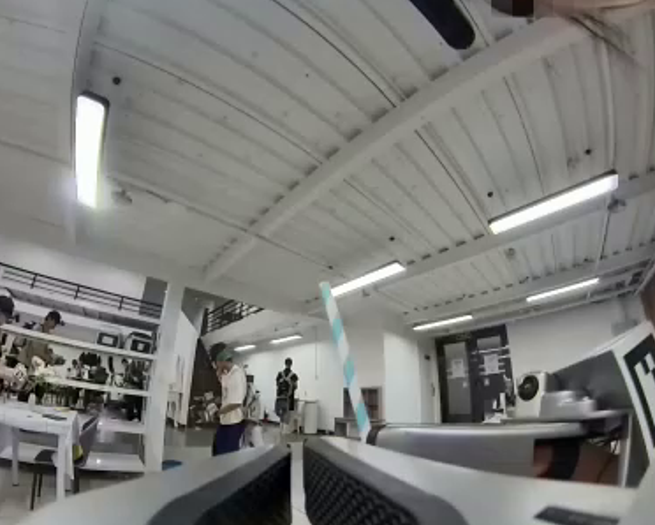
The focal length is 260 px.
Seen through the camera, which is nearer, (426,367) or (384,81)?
(384,81)

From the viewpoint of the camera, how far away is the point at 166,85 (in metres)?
1.345

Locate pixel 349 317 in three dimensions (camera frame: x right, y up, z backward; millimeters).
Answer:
(444, -1066, -5107)

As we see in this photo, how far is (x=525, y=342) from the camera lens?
15.843 ft

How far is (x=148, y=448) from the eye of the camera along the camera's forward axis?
1.913 meters

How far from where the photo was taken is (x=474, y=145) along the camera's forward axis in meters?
1.862

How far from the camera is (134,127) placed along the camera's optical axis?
1.541m

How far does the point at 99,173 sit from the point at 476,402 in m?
6.918

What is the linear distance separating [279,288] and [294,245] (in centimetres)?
128.4

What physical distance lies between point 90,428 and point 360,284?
2.856 meters

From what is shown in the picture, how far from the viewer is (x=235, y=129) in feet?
5.636

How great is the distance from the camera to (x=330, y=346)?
16.461ft

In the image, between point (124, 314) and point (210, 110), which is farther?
point (124, 314)

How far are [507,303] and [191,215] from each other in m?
5.239

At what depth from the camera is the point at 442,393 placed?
17.487ft

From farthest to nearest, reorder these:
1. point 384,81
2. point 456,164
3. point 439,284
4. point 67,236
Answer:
1. point 439,284
2. point 67,236
3. point 456,164
4. point 384,81

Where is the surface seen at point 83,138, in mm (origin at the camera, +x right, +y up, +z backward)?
(-1366, 814, -1146)
